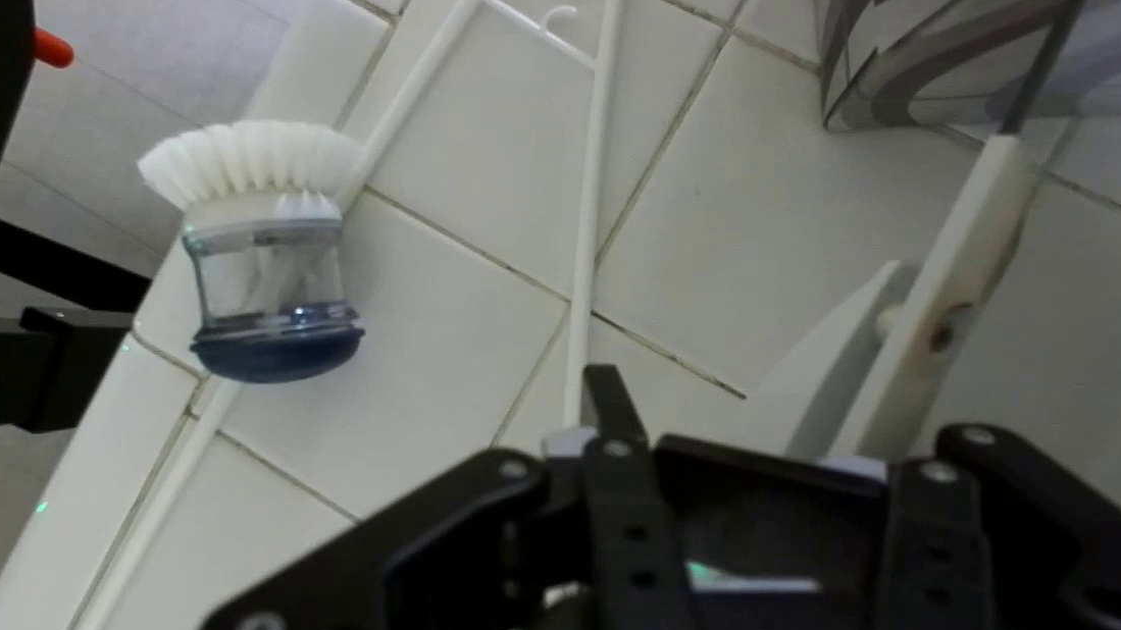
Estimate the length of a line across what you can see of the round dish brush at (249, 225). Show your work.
True size: about 8.1 cm
Edge pixels: (248, 121), (251, 381)
Size in the image = sqrt((251 - 248)^2 + (381 - 121)^2) = 260 px
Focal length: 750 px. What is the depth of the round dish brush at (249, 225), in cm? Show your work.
Depth = focal length * true size / size in the image = 750 * 8.1 / 260 = 23.4 cm
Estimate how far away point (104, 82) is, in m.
1.297
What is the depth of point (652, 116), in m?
0.269
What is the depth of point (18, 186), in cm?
132.2
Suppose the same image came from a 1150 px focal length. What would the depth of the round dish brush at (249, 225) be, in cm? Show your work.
Depth = focal length * true size / size in the image = 1150 * 8.1 / 260 = 35.8 cm
